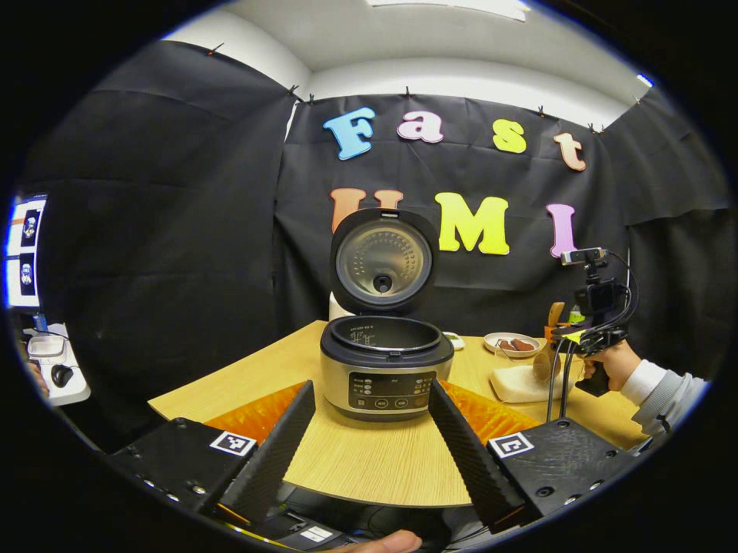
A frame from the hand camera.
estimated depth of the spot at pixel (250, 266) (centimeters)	91.5
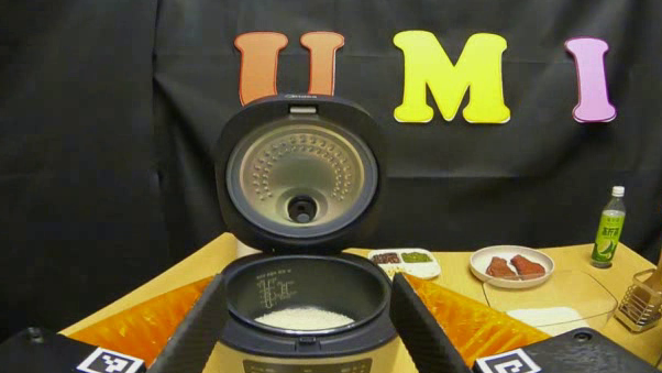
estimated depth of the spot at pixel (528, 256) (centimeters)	71.9
